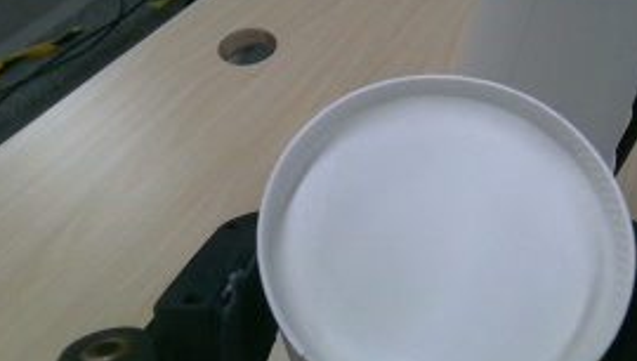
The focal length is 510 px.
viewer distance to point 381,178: 0.080 m.
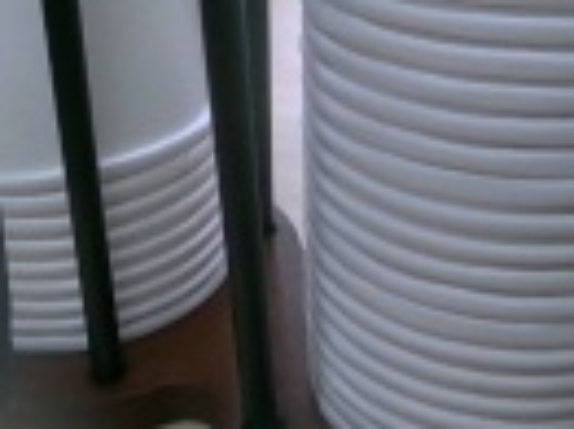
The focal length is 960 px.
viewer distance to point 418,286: 0.152 m.
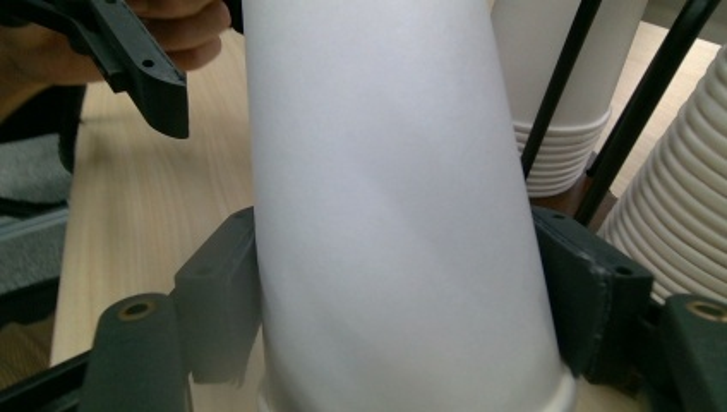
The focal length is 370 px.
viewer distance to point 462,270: 0.057 m.
